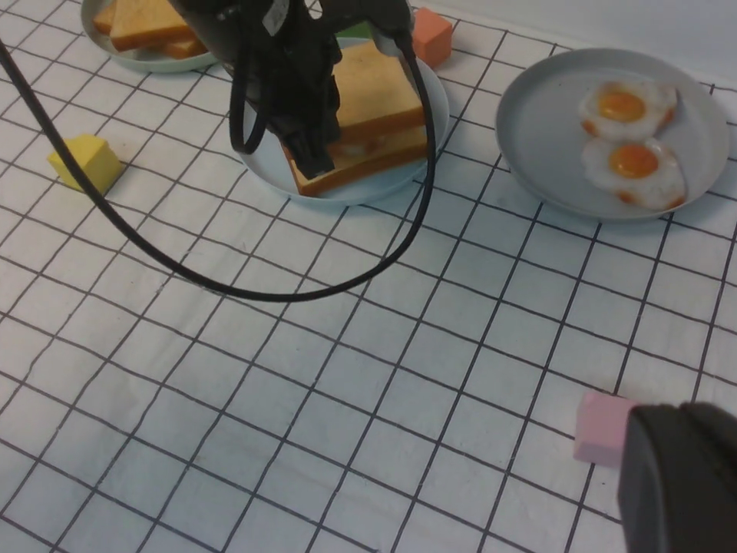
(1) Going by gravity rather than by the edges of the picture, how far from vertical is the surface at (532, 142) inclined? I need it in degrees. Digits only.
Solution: 89
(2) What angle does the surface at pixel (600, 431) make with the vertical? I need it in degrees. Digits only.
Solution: 86
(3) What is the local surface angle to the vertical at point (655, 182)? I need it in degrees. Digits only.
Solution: 87
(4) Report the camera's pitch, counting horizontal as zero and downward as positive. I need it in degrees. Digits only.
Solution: 58
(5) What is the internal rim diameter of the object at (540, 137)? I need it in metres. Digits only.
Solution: 0.17
